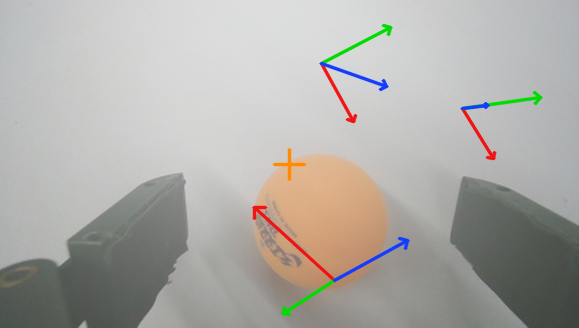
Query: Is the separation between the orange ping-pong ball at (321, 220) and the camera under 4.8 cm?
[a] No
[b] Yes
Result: a
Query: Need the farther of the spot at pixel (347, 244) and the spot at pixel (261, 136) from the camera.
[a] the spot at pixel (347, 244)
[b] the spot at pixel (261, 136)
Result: b
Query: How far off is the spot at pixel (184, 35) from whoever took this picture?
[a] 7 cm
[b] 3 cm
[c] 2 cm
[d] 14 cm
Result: d
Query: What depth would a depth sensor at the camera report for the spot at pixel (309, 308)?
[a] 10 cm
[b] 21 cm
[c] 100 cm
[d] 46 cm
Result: a
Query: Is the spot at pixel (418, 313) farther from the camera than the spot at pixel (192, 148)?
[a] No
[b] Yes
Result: a
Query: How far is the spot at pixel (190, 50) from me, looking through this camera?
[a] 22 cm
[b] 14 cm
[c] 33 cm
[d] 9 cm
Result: b
